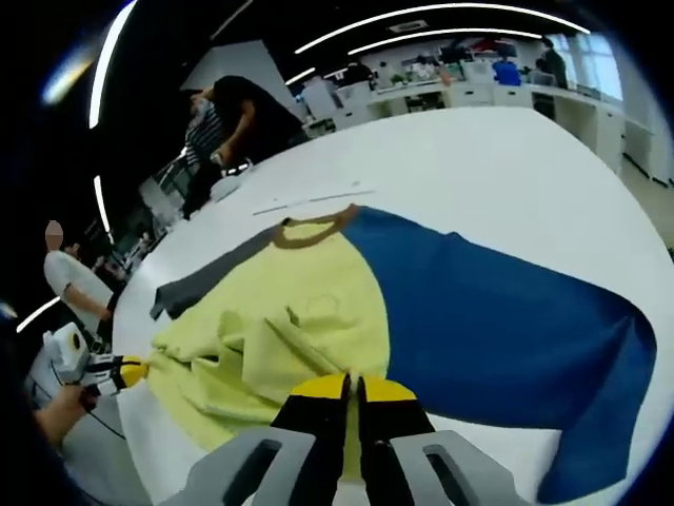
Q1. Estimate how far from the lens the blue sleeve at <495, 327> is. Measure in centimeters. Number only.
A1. 11.8

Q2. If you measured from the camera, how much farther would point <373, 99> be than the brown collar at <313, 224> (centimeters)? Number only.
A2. 139.3

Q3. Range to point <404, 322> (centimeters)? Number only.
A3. 14.8

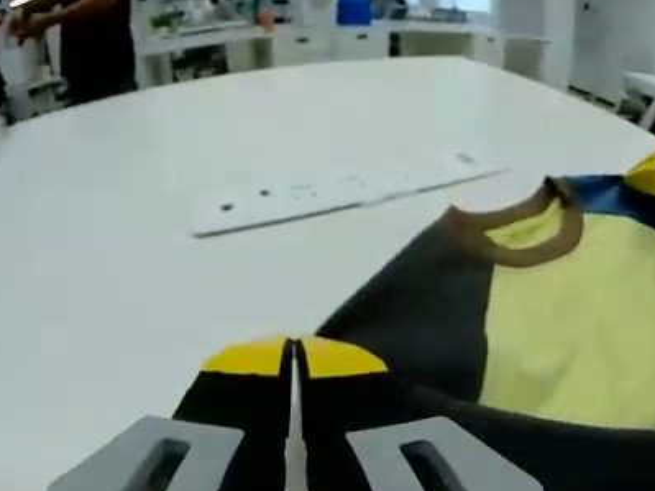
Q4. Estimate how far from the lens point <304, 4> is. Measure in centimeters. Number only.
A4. 182.3

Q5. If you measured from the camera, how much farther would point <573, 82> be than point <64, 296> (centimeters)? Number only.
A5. 308.9

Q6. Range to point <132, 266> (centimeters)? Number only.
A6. 21.5

